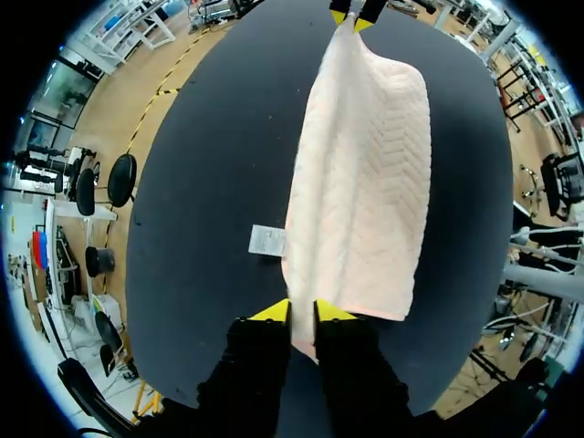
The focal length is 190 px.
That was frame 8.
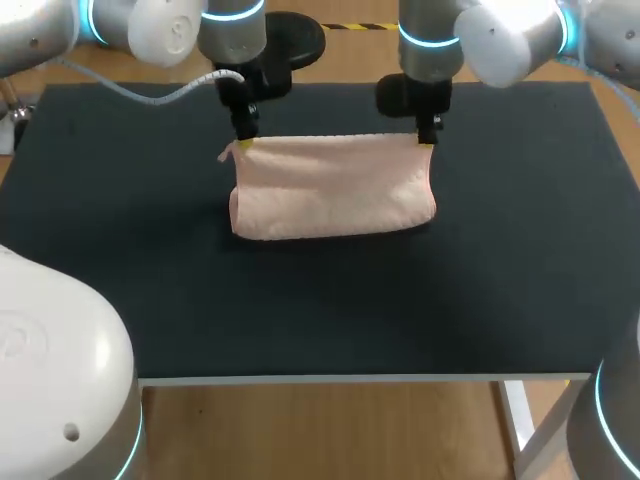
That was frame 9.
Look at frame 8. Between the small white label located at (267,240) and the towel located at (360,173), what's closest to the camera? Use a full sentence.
Measured from the camera, the closer of the small white label located at (267,240) and the towel located at (360,173) is the towel.
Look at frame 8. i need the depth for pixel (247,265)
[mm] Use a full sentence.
Pixel (247,265) appears at a camera distance of 223 millimeters.
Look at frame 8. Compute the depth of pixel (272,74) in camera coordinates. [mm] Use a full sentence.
The depth at pixel (272,74) is 225 millimeters.
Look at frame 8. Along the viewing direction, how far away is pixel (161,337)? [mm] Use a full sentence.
The distance from the camera to pixel (161,337) comes out to 228 millimeters.
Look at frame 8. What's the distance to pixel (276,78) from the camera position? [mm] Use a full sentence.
Relative to the camera, pixel (276,78) sits at a depth of 225 millimeters.
